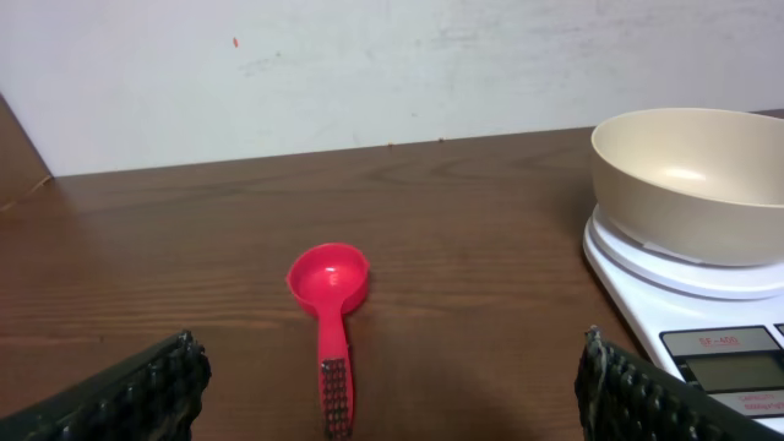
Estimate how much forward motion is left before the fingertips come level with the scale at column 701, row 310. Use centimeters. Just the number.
13.9
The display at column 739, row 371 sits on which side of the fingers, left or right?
right
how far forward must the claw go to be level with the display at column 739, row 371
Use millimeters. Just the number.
97
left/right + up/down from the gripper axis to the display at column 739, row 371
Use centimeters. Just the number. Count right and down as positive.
(20.0, 10.7)
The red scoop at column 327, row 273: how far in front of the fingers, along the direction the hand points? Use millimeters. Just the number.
218
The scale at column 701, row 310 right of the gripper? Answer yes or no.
Yes
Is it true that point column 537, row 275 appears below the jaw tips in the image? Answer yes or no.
No
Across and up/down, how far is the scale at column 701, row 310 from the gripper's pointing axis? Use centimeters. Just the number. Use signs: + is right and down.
(20.4, 9.7)
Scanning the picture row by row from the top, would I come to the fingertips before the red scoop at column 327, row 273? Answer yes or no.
No
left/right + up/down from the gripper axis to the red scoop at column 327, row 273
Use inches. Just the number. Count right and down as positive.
(-2.3, 4.7)
